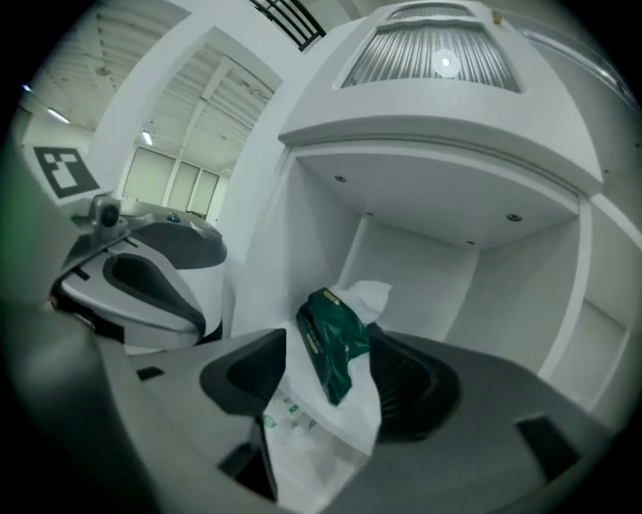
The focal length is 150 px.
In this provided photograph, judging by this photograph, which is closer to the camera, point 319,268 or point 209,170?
point 319,268

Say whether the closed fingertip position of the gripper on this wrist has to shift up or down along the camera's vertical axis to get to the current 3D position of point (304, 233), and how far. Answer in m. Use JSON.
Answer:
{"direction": "up", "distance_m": 0.084}

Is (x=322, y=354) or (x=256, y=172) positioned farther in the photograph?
(x=256, y=172)

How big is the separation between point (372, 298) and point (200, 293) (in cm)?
54.7

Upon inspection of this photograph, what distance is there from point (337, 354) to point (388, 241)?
9.92 inches

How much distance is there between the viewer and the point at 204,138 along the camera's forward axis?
93.41 inches

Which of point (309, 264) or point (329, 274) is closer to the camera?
point (309, 264)

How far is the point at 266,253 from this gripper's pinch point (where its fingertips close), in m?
0.104

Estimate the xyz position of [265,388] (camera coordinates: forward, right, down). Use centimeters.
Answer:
(6.5, -3.3, 7.3)

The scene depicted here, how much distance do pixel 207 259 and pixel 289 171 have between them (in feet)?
1.524

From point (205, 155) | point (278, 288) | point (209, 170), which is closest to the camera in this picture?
point (278, 288)

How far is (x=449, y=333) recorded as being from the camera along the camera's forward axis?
0.708 feet

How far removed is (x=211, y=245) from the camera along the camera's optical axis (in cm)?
44.7

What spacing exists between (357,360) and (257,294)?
0.136 metres

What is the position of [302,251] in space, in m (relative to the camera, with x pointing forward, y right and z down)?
(0.217, -0.033, -0.006)

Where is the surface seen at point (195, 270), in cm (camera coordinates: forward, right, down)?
(39.6, -41.5, 4.7)

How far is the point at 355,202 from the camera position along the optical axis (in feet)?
0.807

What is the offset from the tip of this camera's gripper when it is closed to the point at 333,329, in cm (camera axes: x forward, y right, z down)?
(4.7, 1.6, 2.7)

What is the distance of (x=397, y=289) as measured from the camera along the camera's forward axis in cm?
29.3

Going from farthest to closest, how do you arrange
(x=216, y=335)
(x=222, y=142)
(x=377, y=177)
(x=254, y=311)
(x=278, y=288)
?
(x=222, y=142) → (x=216, y=335) → (x=278, y=288) → (x=254, y=311) → (x=377, y=177)

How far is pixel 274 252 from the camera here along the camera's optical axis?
0.581ft

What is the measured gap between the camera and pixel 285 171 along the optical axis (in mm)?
156

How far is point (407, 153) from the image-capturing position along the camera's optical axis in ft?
0.294

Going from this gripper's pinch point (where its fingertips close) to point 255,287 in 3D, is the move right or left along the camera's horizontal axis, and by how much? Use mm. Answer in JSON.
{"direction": "left", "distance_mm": 77}

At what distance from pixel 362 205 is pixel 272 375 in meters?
0.255

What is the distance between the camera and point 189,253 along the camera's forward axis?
0.370m

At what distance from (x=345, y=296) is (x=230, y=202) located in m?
1.017
